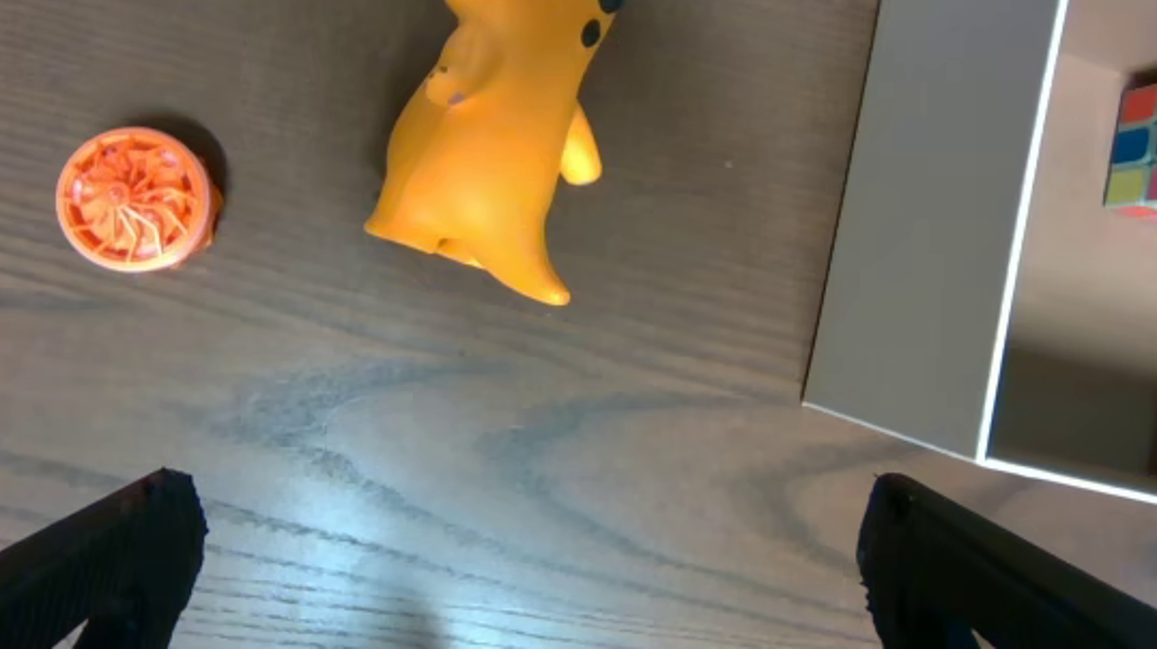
Q1. If the colour cube at pixel 1153,190 were pushed sideways until it fit snugly against the yellow toy, which way would it travel in the photo, right or left?
A1. Left

Q2. The colour cube at pixel 1153,190 never gets reached by a sideways scan starting at the image centre if the scan goes which way, right or left?
A2. Left

